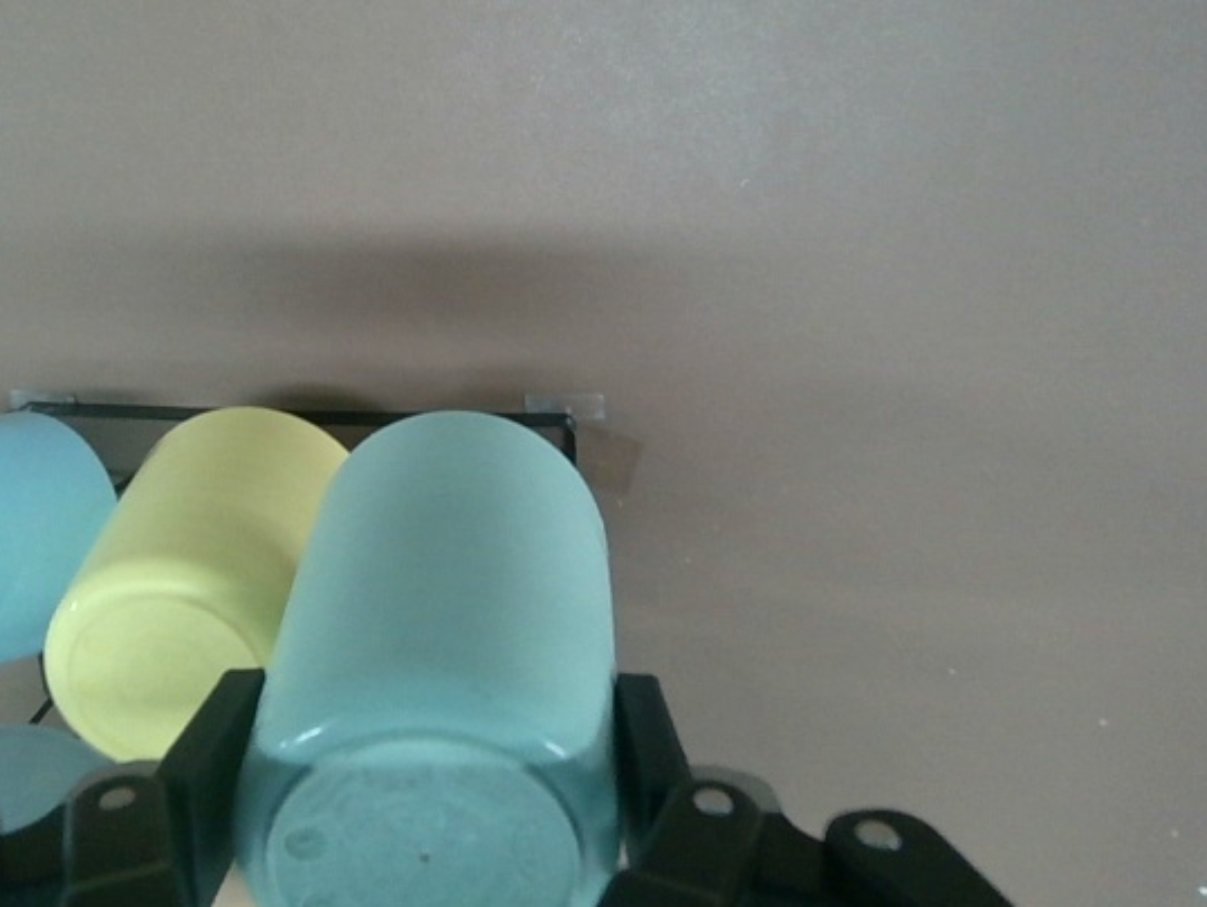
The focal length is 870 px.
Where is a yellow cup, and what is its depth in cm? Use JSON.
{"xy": [176, 598], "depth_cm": 19.2}
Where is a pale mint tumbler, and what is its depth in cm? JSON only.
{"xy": [425, 786], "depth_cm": 11.8}
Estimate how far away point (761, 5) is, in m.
0.29
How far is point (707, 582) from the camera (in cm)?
35.4
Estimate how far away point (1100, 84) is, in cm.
29.5
